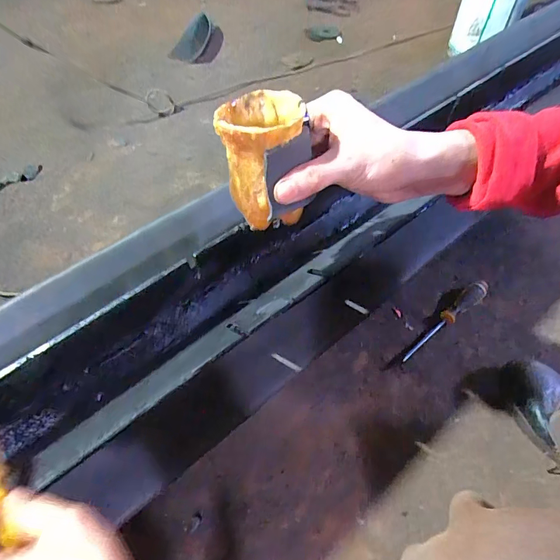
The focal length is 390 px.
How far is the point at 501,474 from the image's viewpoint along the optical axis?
1.846 feet

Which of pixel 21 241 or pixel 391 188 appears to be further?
pixel 21 241

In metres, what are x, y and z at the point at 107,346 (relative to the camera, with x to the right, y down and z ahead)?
(-0.154, 0.060, 0.352)

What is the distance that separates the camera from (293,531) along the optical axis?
52.2 cm

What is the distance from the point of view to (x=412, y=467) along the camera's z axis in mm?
567

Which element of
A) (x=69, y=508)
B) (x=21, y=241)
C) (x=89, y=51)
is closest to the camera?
(x=69, y=508)

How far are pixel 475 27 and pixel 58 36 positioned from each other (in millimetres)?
1190

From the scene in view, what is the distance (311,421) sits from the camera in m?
0.60

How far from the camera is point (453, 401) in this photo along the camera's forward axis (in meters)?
0.62

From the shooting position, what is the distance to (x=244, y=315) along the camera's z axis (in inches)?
14.71

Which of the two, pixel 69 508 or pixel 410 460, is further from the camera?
pixel 410 460

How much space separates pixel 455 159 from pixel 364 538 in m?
0.48

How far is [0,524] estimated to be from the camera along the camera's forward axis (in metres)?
0.23

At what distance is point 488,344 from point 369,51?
0.98m

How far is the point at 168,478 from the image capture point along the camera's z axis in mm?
356

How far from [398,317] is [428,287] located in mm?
85

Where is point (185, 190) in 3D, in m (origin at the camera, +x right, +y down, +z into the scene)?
(-0.207, -0.195, 0.863)

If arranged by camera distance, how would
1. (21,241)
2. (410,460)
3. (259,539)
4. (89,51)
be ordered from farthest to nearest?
(89,51), (21,241), (410,460), (259,539)

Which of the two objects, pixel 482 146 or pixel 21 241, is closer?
pixel 482 146

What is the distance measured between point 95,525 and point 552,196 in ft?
1.33

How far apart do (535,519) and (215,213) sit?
1.149ft

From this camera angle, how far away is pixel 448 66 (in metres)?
0.57

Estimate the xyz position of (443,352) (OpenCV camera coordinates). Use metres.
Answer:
(0.275, 0.122, 0.660)
